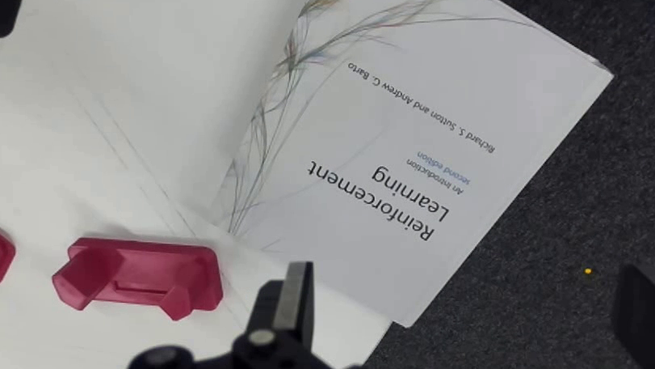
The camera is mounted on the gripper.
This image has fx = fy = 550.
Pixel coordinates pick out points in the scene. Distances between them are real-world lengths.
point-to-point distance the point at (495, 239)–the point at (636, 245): 31.5 cm
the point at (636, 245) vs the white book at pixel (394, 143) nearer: the white book at pixel (394, 143)
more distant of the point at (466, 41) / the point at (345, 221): the point at (345, 221)
